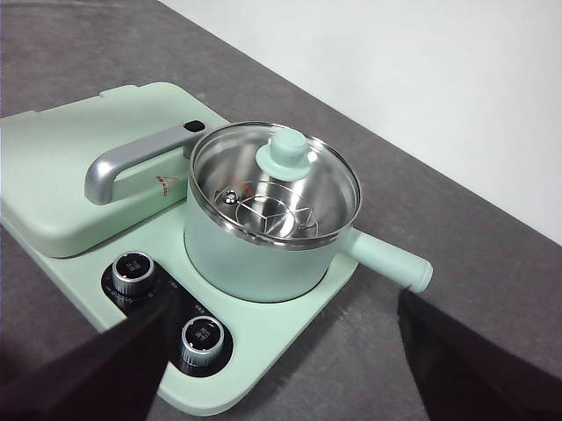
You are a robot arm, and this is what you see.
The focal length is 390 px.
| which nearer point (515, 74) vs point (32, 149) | Point (32, 149) |
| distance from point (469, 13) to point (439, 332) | 62.4 cm |
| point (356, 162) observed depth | 66.2 cm |
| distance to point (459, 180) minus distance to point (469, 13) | 11.1 cm |
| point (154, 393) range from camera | 10.7 cm |
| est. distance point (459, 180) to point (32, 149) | 62.6 cm |
